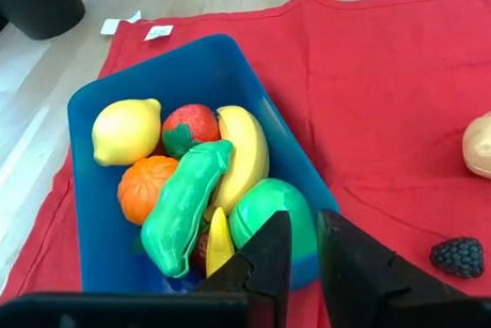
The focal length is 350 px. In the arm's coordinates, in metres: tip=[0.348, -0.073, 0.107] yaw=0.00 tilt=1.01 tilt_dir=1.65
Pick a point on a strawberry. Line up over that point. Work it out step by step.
Strawberry: pixel (190, 129)
Where the gripper would land: (307, 320)
Gap right in the image ≈ -0.071 m
Gap up in the image ≈ 0.118 m
Image right, in the arm's axes = (cos(yaw), sin(yaw)) = (cos(0.00), sin(0.00)) = (1.000, 0.000)
Image up, in the arm's axes = (-sin(yaw), cos(yaw)) = (0.000, 1.000)
Move = gap right * image right + gap up * image up = -0.071 * (1.000, 0.000) + 0.118 * (0.000, 1.000) = (-0.071, 0.118) m
Target = tip + move = (0.348, -0.073) + (-0.071, 0.118) = (0.277, 0.045) m
Length of the move = sqrt((-0.071)^2 + 0.118^2) = 0.138 m
Lined up already (within 0.02 m)? 0.138 >= 0.02, so no
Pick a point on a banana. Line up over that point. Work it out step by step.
Banana: pixel (243, 156)
Where the gripper would land: (307, 320)
Gap right in the image ≈ -0.034 m
Gap up in the image ≈ 0.095 m
Image right, in the arm's axes = (cos(yaw), sin(yaw)) = (cos(0.00), sin(0.00)) = (1.000, 0.000)
Image up, in the arm's axes = (-sin(yaw), cos(yaw)) = (0.000, 1.000)
Move = gap right * image right + gap up * image up = -0.034 * (1.000, 0.000) + 0.095 * (0.000, 1.000) = (-0.034, 0.095) m
Target = tip + move = (0.348, -0.073) + (-0.034, 0.095) = (0.314, 0.022) m
Length of the move = sqrt((-0.034)^2 + 0.095^2) = 0.101 m
Lined up already (within 0.02 m)? 0.101 >= 0.02, so no
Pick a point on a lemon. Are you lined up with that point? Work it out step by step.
Lemon: pixel (126, 130)
Where the gripper would land: (307, 320)
Gap right in the image ≈ -0.112 m
Gap up in the image ≈ 0.111 m
Image right, in the arm's axes = (cos(yaw), sin(yaw)) = (cos(0.00), sin(0.00)) = (1.000, 0.000)
Image up, in the arm's axes = (-sin(yaw), cos(yaw)) = (0.000, 1.000)
Move = gap right * image right + gap up * image up = -0.112 * (1.000, 0.000) + 0.111 * (0.000, 1.000) = (-0.112, 0.111) m
Target = tip + move = (0.348, -0.073) + (-0.112, 0.111) = (0.236, 0.038) m
Length of the move = sqrt((-0.112)^2 + 0.111^2) = 0.158 m
Lined up (within 0.02 m)? 0.158 >= 0.02, so no
